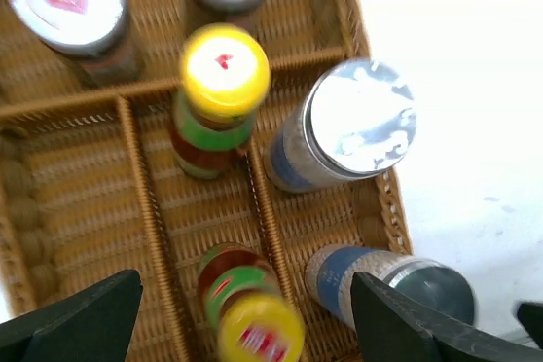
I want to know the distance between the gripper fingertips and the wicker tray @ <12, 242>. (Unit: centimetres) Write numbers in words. nineteen centimetres
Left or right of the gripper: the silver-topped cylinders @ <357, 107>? right
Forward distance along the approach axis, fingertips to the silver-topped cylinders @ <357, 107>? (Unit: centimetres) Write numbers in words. nine centimetres
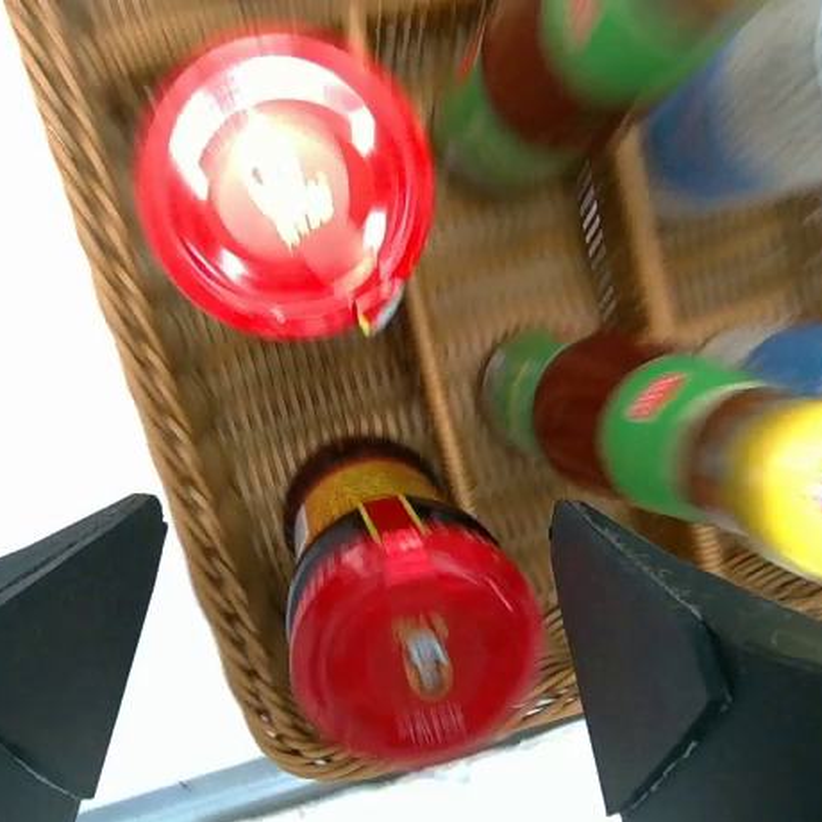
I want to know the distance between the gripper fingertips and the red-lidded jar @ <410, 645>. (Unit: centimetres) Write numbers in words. four centimetres
